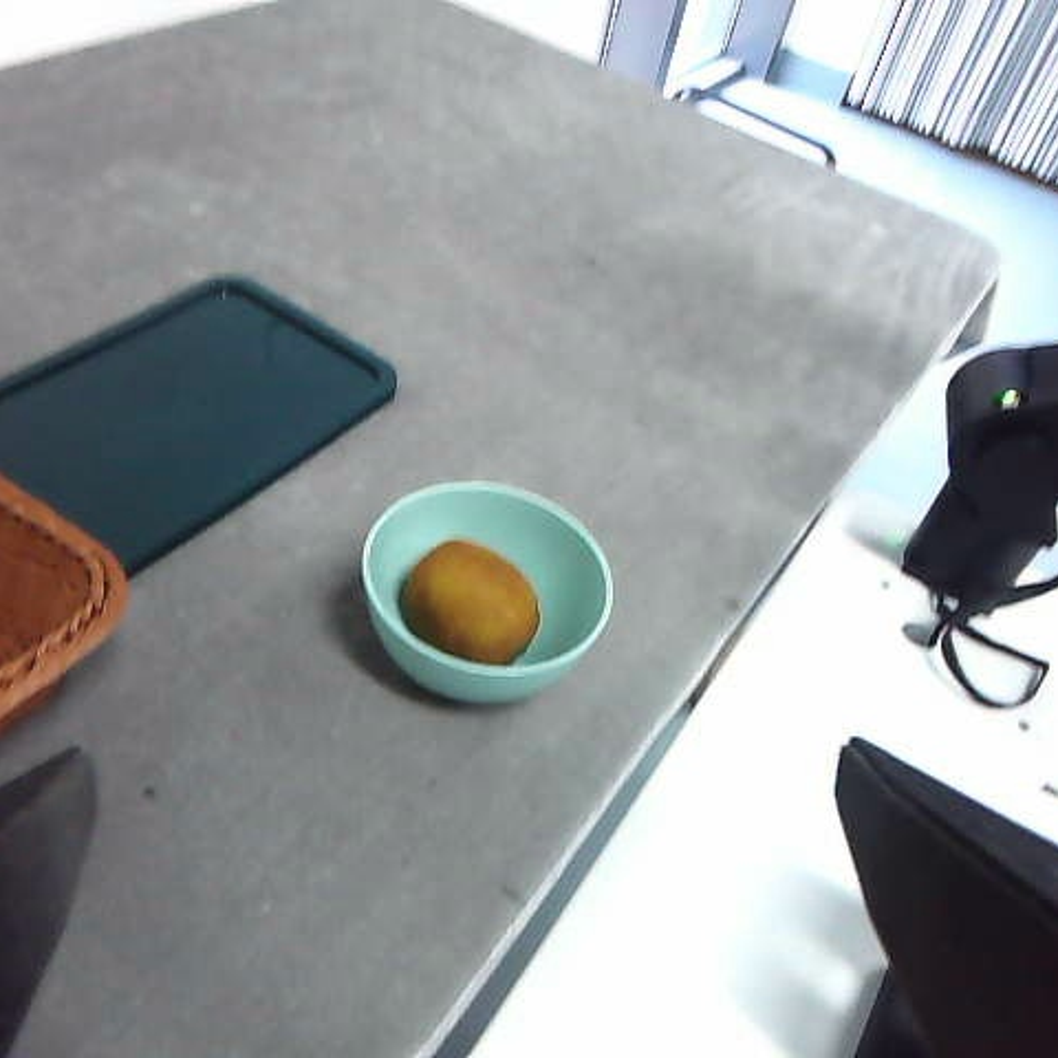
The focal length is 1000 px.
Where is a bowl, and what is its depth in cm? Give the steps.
Pixel: (525, 527)
Opposite edges: (364, 591), (611, 591)
Span in the image = 611 - 364 = 247 px
Physical span ≈ 11.9 cm
Depth = focal length × physical span / span in the image = 1000 × 11.9 / 247 = 48.2 cm
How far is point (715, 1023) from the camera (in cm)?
39.4
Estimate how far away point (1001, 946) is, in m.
0.090
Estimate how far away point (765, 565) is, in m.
0.587
